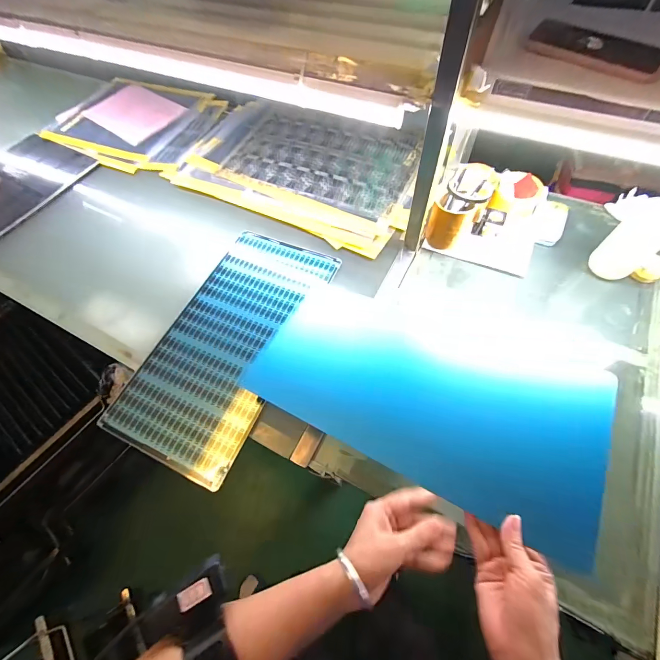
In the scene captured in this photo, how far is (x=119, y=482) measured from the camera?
1141 mm

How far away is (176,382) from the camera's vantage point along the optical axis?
0.59 metres

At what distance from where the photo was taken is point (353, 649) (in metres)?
0.65

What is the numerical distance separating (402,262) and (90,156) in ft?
3.30

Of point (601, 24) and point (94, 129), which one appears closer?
point (601, 24)

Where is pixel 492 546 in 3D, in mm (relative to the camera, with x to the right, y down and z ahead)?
(180, 238, 349)

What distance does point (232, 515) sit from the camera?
1.23m

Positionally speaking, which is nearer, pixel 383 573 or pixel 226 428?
pixel 383 573

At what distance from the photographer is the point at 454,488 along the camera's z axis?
1.672 feet

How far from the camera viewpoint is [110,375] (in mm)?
635

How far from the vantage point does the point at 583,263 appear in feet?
2.18

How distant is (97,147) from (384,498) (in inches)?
49.47

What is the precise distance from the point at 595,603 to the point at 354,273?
24.54 inches

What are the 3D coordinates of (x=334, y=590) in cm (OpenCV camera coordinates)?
(0.4, 25.0, 30.5)

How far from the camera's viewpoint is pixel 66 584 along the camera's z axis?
101.9cm

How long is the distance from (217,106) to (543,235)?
1.03 m

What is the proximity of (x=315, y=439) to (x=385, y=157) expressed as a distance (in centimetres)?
74.0

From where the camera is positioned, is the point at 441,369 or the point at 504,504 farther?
the point at 441,369

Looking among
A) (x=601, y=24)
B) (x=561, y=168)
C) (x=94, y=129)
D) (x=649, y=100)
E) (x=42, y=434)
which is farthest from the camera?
(x=561, y=168)

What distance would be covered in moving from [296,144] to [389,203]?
359 millimetres

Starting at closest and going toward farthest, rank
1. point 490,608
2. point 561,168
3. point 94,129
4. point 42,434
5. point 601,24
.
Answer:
point 490,608
point 601,24
point 42,434
point 94,129
point 561,168

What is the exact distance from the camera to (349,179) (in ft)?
2.66

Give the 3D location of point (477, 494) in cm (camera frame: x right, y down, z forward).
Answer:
(22.6, 25.2, 48.5)
